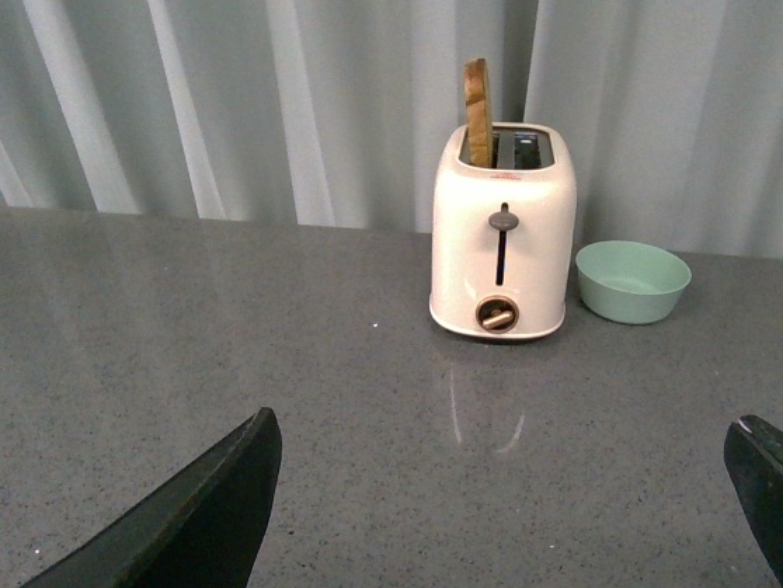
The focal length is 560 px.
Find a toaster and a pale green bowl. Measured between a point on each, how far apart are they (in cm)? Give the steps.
Toaster: at (503, 218), depth ≈ 45.5 cm
Pale green bowl: at (625, 298), depth ≈ 55.7 cm
Offset in the image plane ≈ 14.5 cm
Depth offset = 55.7 − 45.5 = 10.2 cm
Straight-line distance = √(offset in the image plane² + depth offset²) = √(14.5² + 10.2²) = 17.7 cm
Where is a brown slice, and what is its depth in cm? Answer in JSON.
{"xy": [474, 68], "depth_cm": 50.5}
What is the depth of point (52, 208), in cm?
84.2
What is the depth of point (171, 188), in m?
0.807
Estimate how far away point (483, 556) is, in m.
0.352
